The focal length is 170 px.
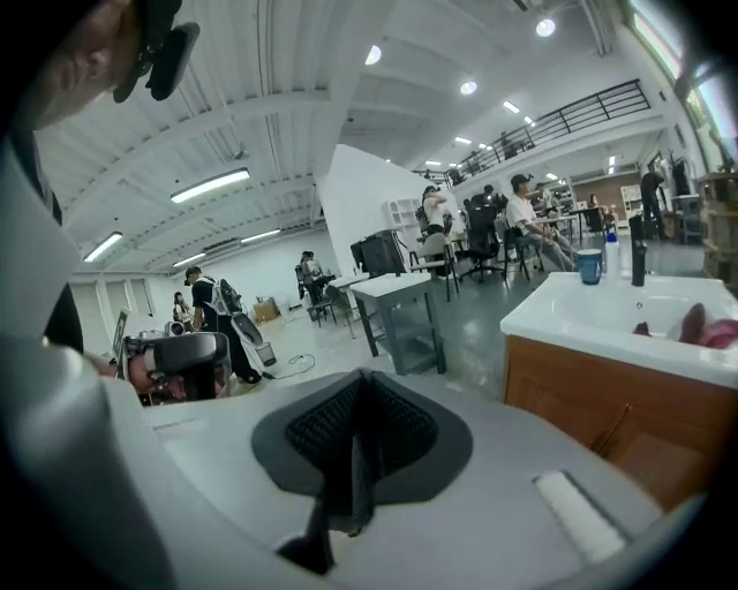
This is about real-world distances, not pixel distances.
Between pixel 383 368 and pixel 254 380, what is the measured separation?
60.15 inches

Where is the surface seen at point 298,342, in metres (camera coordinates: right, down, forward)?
(-1.160, 0.902, 2.683)

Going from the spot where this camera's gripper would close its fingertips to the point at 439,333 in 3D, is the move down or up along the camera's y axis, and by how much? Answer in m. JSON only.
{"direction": "down", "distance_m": 0.273}

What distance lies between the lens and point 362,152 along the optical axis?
3.738 meters

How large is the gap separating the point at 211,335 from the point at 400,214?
4391 millimetres

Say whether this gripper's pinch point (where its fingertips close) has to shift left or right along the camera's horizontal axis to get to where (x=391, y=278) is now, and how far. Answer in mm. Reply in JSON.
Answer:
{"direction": "right", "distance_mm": 200}

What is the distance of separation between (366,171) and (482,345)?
4.327 meters

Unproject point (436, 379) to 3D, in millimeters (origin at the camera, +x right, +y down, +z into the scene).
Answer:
(507, 687, 1170)

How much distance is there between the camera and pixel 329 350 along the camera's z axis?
84.37 inches

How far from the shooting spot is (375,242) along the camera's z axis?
107.69 inches

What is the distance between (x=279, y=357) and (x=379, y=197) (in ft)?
12.840

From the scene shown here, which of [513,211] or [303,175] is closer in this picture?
[513,211]

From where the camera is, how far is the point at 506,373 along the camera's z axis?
1.122ft

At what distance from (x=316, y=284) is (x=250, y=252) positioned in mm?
2576

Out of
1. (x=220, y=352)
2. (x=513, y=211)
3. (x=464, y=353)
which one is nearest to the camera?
(x=220, y=352)

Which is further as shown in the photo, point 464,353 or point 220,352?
point 464,353

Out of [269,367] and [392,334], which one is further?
[269,367]

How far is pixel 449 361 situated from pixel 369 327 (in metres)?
0.793

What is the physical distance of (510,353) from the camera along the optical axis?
32.7 centimetres

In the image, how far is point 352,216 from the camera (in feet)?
11.841

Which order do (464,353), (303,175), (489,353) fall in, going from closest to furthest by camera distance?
(489,353), (464,353), (303,175)

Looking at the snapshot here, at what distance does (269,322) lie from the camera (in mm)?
4775

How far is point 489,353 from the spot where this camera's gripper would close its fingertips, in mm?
1095

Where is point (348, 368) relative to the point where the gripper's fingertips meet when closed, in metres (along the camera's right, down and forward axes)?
(-0.192, 0.750, 1.543)

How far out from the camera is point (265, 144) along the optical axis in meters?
1.770

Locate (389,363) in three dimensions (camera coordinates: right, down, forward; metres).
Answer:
(0.191, 0.708, 1.550)

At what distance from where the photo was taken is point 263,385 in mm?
1613
